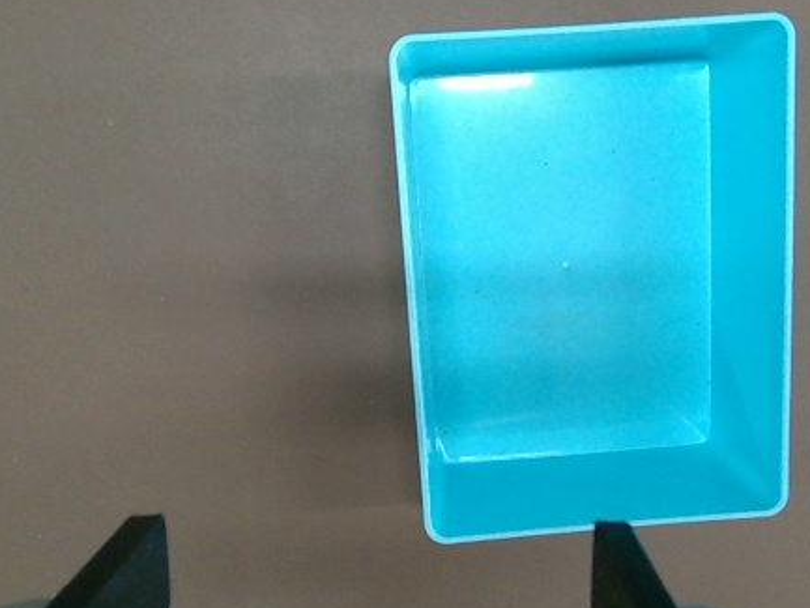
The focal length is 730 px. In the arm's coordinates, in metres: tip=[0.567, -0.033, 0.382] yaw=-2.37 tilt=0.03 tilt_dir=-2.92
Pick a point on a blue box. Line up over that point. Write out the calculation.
Blue box: pixel (593, 174)
Where the gripper would land: (402, 289)
Gap right in the image ≈ 0.142 m
Gap up in the image ≈ 0.083 m
Image right, in the arm's axes = (cos(yaw), sin(yaw)) = (cos(-2.37), sin(-2.37)) = (-0.717, -0.697)
Image up, in the arm's axes = (-sin(yaw), cos(yaw)) = (0.697, -0.717)
Move = gap right · image right + gap up · image up = 0.142 · (-0.717, -0.697) + 0.083 · (0.697, -0.717) = (-0.044, -0.158) m
Goal = tip + move = (0.567, -0.033) + (-0.044, -0.158) = (0.523, -0.191) m
Length of the move = √((-0.044)² + (-0.158)²) = 0.164 m
Lined up before the move (within 0.02 m)? 0.164 ≥ 0.02, so no
